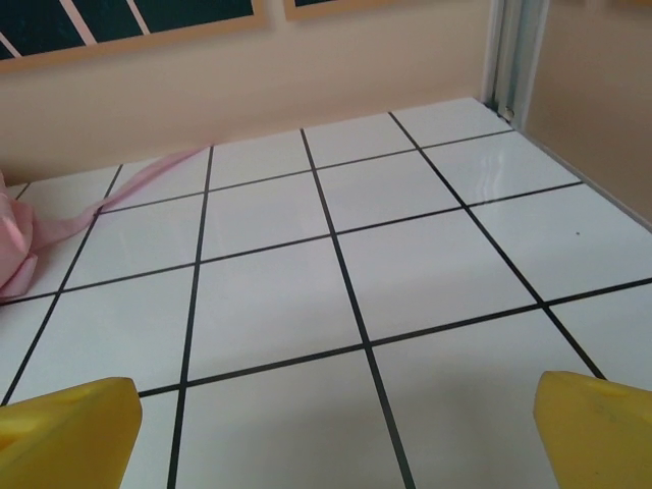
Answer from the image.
> How far does the point at 478,160 lie from the point of view of this shot? (in centimeters)
34.9 cm.
> Depth to the point at 505,286, please. (in centimeters)
23.7 cm.
> Depth of the point at 375,20 from the viewer? (in centimeters)
42.2 cm.
> When you look at this picture and think about how far things are from the camera, which would you say is nearer, the point at 378,247 or the point at 489,56?
The point at 378,247.
> What's the spatial distance between the point at 489,56 and the point at 375,20? (in centimeters)
14.1 cm.
